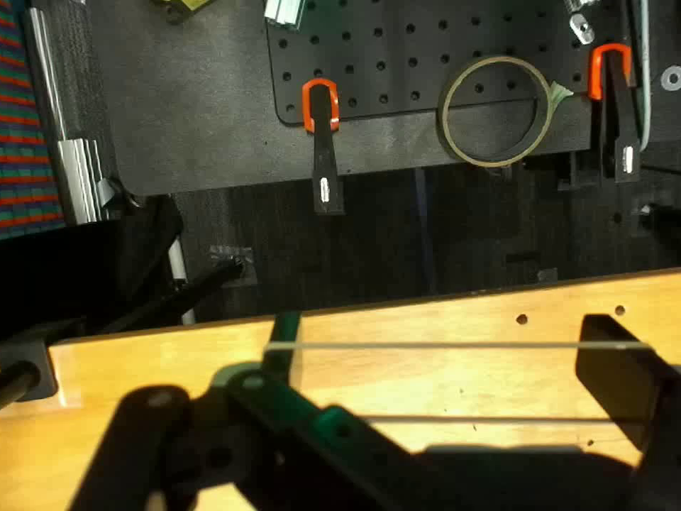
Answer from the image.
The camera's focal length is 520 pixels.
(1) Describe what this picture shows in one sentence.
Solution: A view past blurry black gripper parts shows a light wooden surface and, across a dark gap, a dark tabletop with a perforated black plate, two orange-and-black clamps and a roll of tape.
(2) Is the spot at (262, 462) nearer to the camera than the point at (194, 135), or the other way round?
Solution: The spot at (262, 462)
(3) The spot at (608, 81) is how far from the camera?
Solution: 40.0 centimetres
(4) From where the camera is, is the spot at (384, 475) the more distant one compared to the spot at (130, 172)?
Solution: No
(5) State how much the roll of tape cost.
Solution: Can't tell from the photo.
